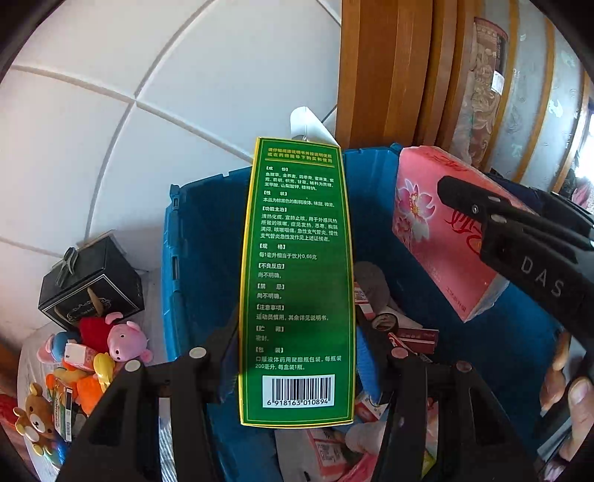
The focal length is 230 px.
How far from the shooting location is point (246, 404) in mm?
79

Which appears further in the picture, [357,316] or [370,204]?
[370,204]

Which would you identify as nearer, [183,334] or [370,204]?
[183,334]

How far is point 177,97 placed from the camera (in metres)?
0.316

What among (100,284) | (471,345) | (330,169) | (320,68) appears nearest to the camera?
(330,169)

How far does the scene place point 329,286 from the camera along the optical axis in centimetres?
10.1

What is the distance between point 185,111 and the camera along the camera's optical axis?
0.346 meters

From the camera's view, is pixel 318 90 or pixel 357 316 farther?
pixel 318 90

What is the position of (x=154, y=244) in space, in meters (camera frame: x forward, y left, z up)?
(0.509, 0.366, 0.017)

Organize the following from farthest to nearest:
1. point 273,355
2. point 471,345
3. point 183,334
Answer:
point 471,345 → point 183,334 → point 273,355

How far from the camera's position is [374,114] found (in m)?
0.440

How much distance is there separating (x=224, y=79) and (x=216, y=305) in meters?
0.412

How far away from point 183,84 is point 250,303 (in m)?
0.439

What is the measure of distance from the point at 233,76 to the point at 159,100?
5.96 inches

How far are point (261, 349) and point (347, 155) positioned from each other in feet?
1.143

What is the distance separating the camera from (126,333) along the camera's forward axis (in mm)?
349

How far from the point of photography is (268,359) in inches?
3.40

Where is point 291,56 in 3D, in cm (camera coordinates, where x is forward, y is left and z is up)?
(35.6, 1.0, 41.6)

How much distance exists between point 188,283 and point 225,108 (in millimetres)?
376

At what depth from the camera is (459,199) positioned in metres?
0.095

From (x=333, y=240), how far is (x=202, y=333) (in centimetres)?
13.9

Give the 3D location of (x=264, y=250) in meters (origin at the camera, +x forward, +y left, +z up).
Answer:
(0.102, 0.014, 0.000)

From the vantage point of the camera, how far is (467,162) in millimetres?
616
